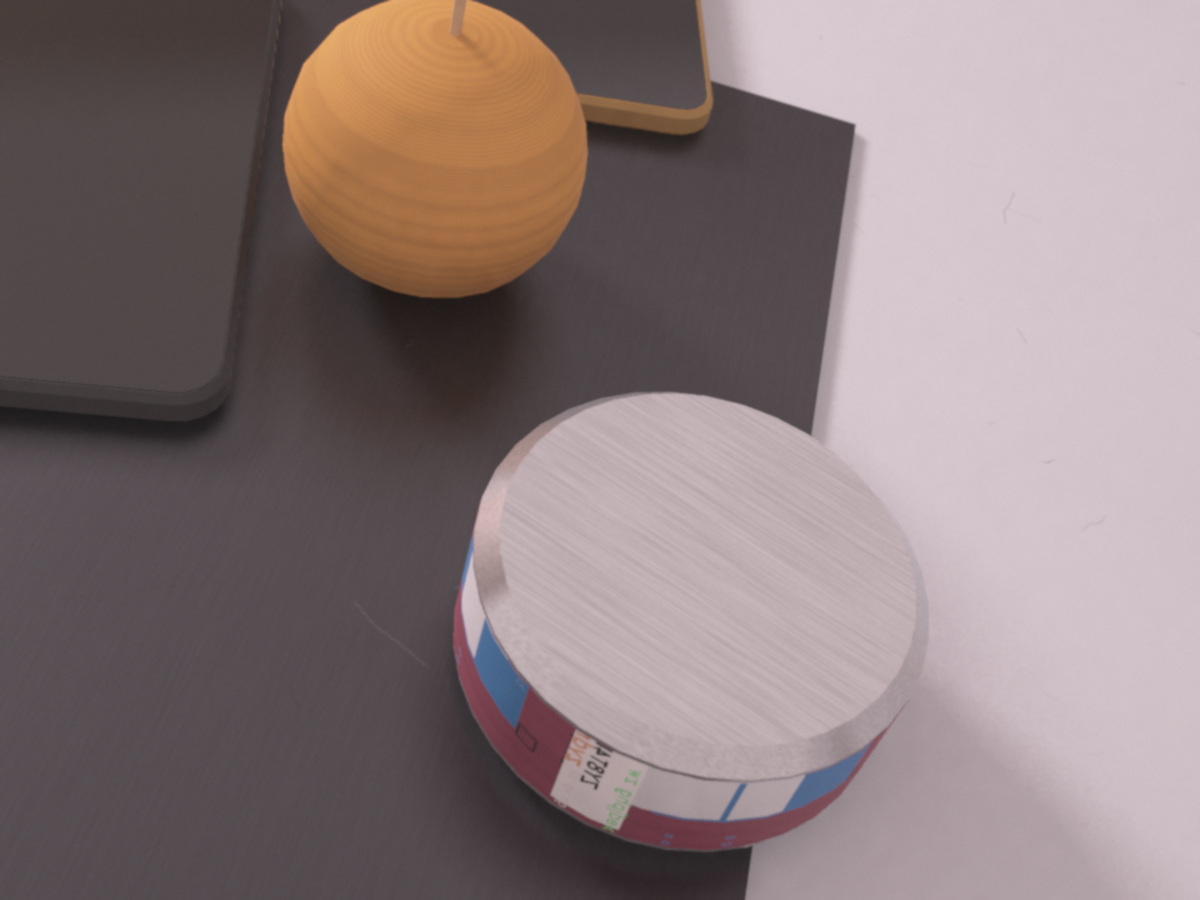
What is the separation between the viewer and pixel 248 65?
14.68 inches

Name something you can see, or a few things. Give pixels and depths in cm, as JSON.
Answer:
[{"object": "can", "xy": [686, 620], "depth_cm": 25.9}]

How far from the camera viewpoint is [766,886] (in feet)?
0.890

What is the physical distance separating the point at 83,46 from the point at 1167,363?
0.284m

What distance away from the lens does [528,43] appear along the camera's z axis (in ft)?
1.043

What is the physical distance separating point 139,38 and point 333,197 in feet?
0.324

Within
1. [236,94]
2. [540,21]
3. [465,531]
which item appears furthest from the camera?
[540,21]

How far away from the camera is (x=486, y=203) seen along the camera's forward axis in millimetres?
306

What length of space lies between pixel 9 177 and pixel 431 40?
0.102 m

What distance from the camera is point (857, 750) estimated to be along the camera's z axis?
10.00 inches

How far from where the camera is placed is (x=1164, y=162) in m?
0.450

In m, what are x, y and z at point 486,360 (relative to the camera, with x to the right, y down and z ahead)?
(-0.025, -0.020, 0.337)

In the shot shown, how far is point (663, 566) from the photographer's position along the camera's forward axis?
0.265 m

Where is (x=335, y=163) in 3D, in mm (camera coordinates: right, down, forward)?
(-54, -58, 305)

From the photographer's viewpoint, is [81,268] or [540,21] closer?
[81,268]

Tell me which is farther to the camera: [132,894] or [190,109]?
[190,109]

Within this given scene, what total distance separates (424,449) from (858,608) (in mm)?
100

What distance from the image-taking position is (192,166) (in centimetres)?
34.5
